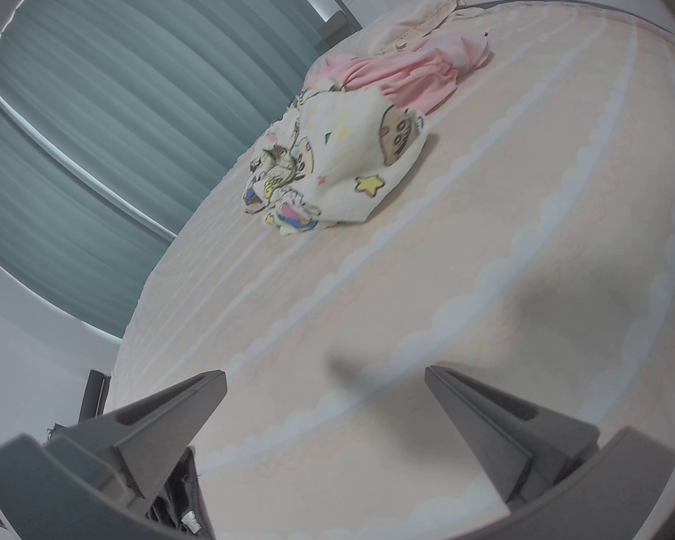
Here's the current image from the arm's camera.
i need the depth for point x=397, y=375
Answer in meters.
0.109
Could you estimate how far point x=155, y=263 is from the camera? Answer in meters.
1.421
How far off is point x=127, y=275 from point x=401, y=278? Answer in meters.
2.183
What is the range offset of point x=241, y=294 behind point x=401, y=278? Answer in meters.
0.107
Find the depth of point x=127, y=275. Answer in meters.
1.356
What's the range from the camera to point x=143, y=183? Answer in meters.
1.071
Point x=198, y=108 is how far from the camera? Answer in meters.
0.970
